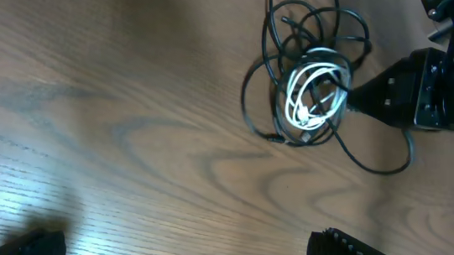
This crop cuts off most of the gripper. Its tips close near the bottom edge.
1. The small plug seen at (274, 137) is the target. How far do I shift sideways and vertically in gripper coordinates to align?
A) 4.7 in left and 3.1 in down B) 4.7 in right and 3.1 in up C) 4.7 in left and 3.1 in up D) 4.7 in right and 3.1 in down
D)
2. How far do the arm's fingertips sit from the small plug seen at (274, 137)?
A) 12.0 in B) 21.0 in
A)
